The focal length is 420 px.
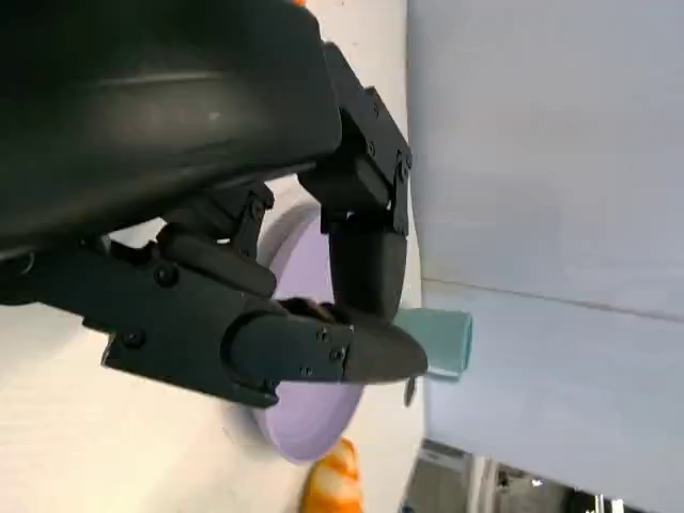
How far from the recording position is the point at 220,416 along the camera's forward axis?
259 millimetres

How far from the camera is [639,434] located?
0.621 meters

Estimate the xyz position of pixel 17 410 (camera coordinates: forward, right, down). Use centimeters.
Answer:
(15.2, -12.1, 5.6)

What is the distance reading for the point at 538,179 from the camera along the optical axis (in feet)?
1.692

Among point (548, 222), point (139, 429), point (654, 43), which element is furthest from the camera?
point (548, 222)

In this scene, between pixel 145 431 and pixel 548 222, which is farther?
pixel 548 222

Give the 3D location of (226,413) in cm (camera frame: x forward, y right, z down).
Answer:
(26.3, -7.6, 9.8)

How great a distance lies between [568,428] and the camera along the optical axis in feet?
2.234

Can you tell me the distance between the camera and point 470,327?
559mm

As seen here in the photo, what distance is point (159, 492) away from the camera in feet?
0.719

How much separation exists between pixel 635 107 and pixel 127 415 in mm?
523

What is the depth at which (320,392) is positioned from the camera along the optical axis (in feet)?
1.211

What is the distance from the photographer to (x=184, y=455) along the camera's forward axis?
233mm

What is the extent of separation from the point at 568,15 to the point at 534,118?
10.5 centimetres

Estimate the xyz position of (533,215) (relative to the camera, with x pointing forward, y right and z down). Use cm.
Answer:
(54.2, 24.0, -5.6)

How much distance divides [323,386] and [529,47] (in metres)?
0.411

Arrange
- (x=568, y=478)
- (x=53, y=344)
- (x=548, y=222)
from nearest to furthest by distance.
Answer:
(x=53, y=344) < (x=548, y=222) < (x=568, y=478)

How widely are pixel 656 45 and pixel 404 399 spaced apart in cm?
54.8

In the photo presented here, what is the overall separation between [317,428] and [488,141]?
15.26 inches

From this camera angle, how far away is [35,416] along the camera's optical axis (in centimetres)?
15.8

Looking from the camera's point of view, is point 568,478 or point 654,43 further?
point 568,478

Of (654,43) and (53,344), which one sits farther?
(654,43)

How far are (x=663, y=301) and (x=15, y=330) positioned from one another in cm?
63.3
